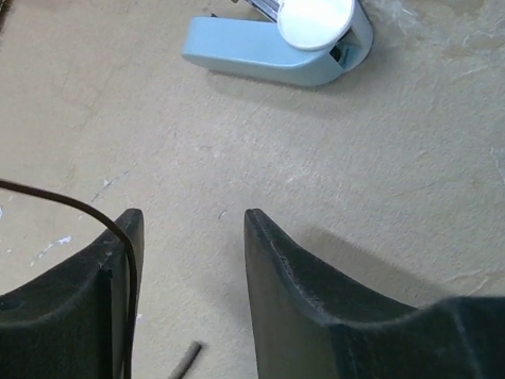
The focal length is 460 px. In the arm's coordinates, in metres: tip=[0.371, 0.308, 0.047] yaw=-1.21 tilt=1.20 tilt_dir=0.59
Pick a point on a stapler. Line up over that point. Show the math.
Stapler: at (300, 48)
Spot straight below the gripper: (241, 228)
Error right in the image ~ 0.037 m
Error up in the image ~ 0.052 m
Image right, in the arm's axes = (cos(yaw), sin(yaw)) = (cos(-1.21), sin(-1.21)) = (0.353, -0.936)
Image up, in the arm's axes = (-sin(yaw), cos(yaw)) = (0.936, 0.353)
Move = error right * image right + error up * image up = 0.037 * (0.353, -0.936) + 0.052 * (0.936, 0.353) = (0.062, -0.016) m
Goal = tip + move = (0.371, 0.308) + (0.062, -0.016) = (0.433, 0.292) m
Distance to move = sqrt(0.062**2 + (-0.016)**2) = 0.064 m
Lined up to begin with (within 0.02 m)? 0.064 >= 0.02, so no
